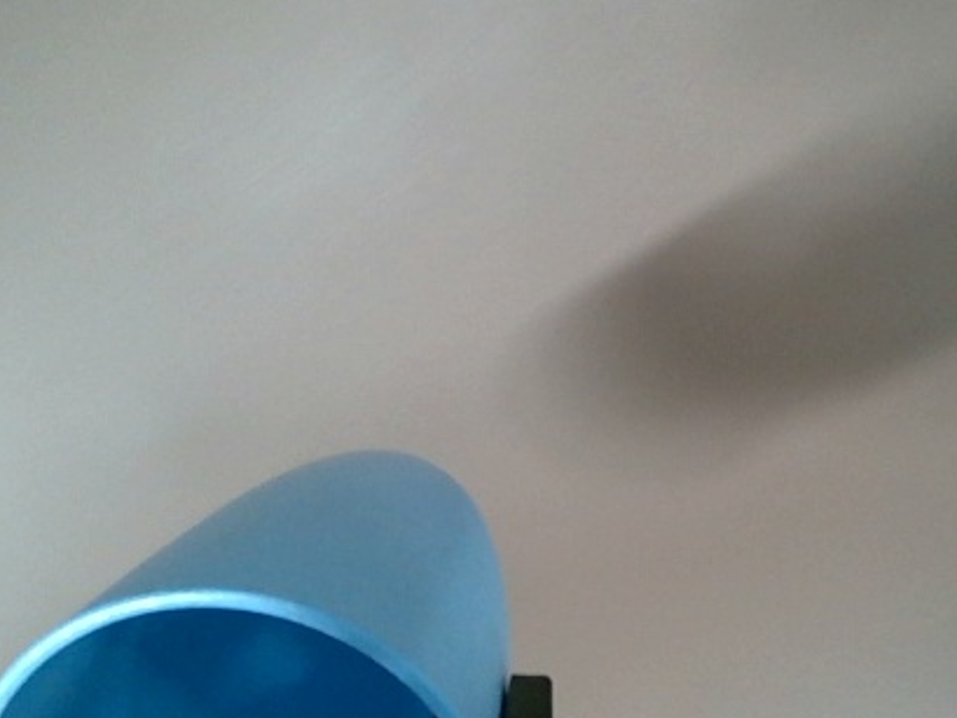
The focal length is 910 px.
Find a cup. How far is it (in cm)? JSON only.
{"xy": [258, 712], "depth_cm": 18.5}
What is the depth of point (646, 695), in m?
0.40
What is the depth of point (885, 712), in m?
0.38
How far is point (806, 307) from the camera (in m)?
0.32
